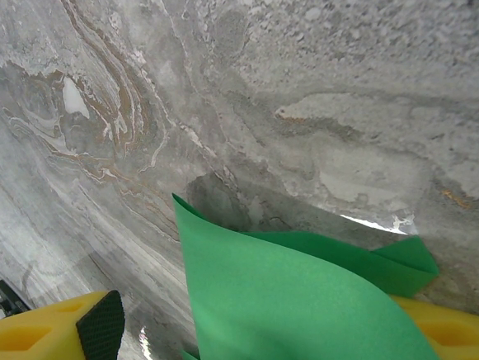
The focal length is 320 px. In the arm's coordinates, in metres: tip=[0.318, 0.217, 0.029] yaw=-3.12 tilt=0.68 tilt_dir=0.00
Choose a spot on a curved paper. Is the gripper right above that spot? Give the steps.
Curved paper: pixel (295, 314)
Going straight down, the gripper lands at: (267, 271)
Error right in the picture ≈ 0.011 m
Error up in the picture ≈ -0.011 m
Picture right, in the arm's axes = (cos(yaw), sin(yaw)) = (cos(-3.12), sin(-3.12)) = (-1.000, -0.022)
Picture up, in the arm's axes = (-sin(yaw), cos(yaw)) = (0.022, -1.000)
Move = error right × picture right + error up × picture up = 0.011 × (-1.000, -0.022) + (-0.011) × (0.022, -1.000) = (-0.011, 0.011) m
New position = tip + move = (0.318, 0.217) + (-0.011, 0.011) = (0.307, 0.228) m
Length of the move = √((-0.011)² + 0.011²) = 0.016 m
Lined up (within 0.02 m)? 0.016 < 0.02, so yes
